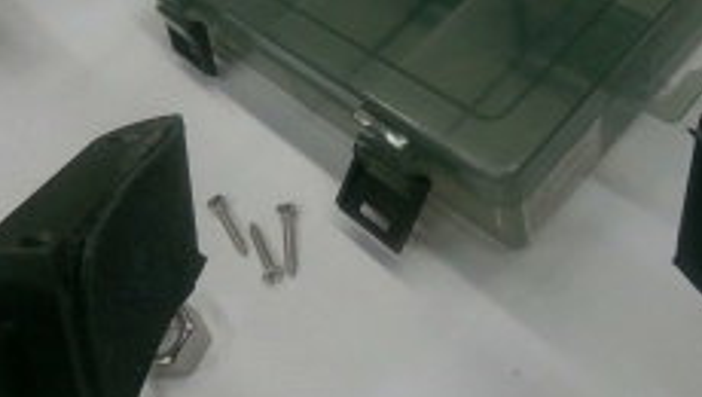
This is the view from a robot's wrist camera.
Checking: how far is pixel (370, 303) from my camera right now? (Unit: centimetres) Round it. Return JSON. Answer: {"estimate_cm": 20}
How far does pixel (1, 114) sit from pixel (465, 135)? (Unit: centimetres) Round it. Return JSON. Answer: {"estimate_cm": 23}
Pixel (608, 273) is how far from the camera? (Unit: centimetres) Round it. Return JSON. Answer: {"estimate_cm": 18}
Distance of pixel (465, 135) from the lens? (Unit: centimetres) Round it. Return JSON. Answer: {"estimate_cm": 17}
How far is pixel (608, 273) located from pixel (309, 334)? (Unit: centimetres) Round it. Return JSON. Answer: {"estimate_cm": 9}
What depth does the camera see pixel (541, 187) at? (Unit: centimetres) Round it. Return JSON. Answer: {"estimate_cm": 17}
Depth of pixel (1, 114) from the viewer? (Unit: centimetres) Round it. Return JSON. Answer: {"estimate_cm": 30}
